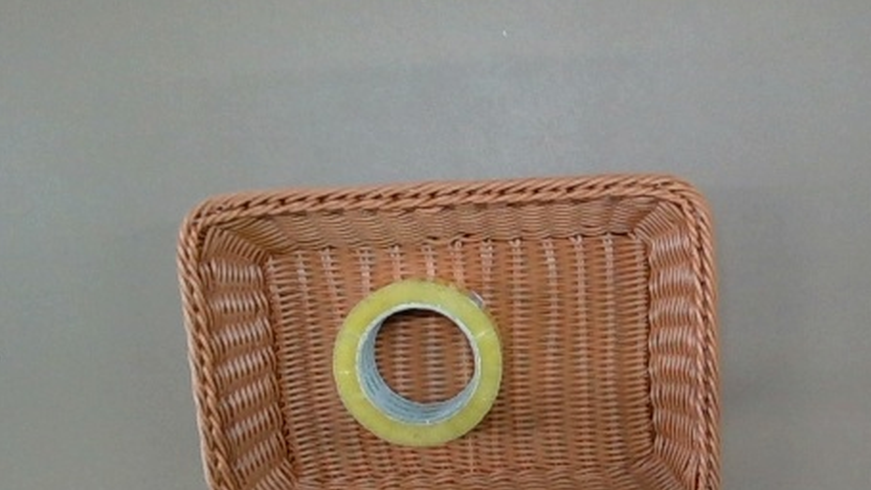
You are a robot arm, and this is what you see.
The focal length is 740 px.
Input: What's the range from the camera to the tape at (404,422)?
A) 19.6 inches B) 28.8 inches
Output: A
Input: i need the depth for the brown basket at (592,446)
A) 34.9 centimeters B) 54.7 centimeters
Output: B
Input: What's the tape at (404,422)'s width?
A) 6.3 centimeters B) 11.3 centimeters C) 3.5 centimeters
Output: B
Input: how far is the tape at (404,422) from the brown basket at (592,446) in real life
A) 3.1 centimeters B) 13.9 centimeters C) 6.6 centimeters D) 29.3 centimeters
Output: B
